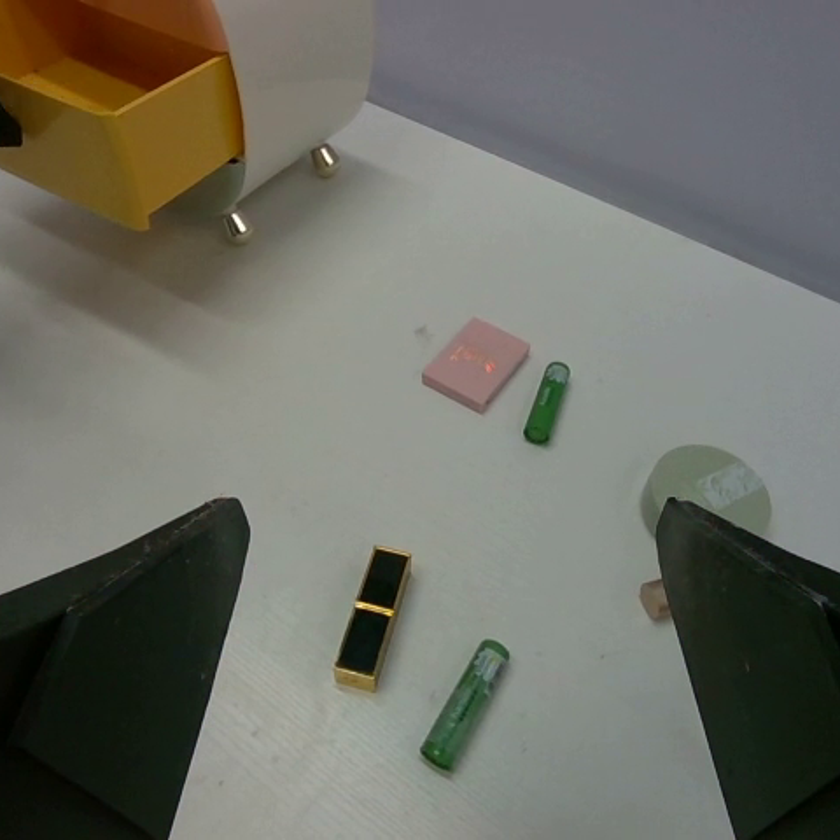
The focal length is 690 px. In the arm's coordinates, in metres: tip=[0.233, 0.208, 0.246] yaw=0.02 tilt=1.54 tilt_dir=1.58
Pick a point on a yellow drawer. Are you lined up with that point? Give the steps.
Yellow drawer: at (160, 118)
Going straight down, the gripper lands at: (415, 774)
Gap right in the picture: about -0.168 m
Gap up in the picture: about 0.319 m
Picture right, in the arm's axes = (cos(yaw), sin(yaw)) = (cos(0.02), sin(0.02)) = (1.000, 0.020)
Picture up, in the arm's axes = (-sin(yaw), cos(yaw)) = (-0.020, 1.000)
Move = gap right * picture right + gap up * picture up = -0.168 * (1.000, 0.020) + 0.319 * (-0.020, 1.000) = (-0.174, 0.316) m
New position = tip + move = (0.233, 0.208) + (-0.174, 0.316) = (0.059, 0.524) m
Length of the move = sqrt((-0.174)^2 + 0.316^2) = 0.361 m
Lined up (within 0.02 m)? 0.361 >= 0.02, so no
